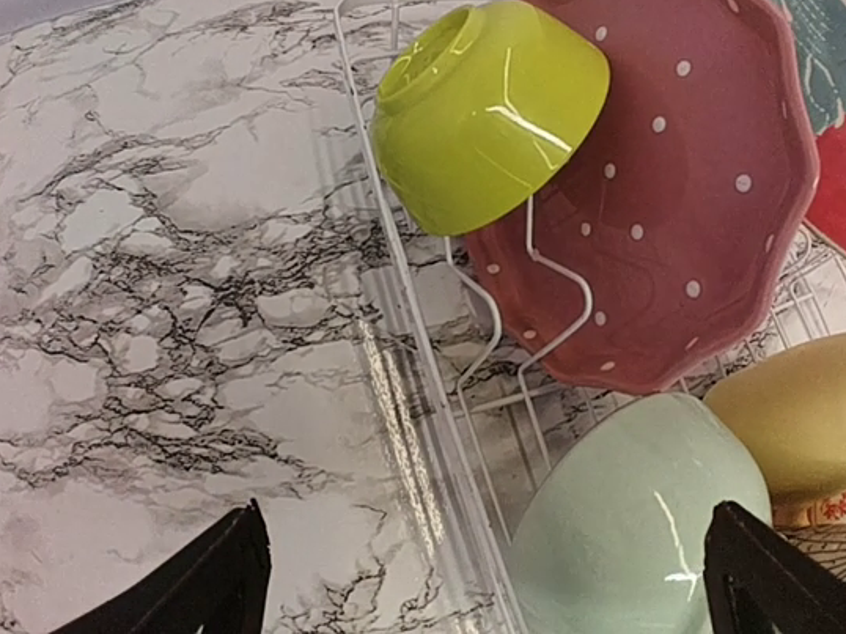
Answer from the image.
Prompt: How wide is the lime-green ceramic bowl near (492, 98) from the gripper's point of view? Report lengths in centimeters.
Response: Approx. 9.4 cm

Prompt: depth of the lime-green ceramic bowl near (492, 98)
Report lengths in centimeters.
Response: Approx. 18.5 cm

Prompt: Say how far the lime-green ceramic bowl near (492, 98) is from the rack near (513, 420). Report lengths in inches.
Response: Approx. 6.5 in

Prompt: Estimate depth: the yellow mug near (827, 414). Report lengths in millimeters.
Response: Approx. 180 mm

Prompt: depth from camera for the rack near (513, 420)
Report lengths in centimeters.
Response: Approx. 26.9 cm

